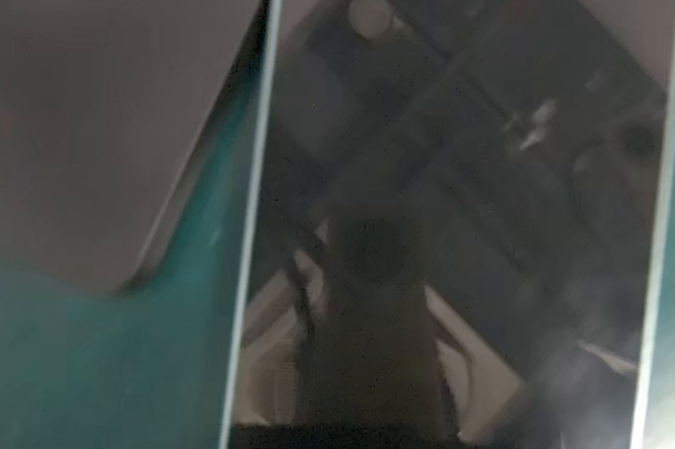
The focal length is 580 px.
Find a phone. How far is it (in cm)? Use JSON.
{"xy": [478, 39], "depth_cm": 10.3}
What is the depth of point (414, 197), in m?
0.101
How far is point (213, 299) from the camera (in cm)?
10.6
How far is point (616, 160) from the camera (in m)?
0.103
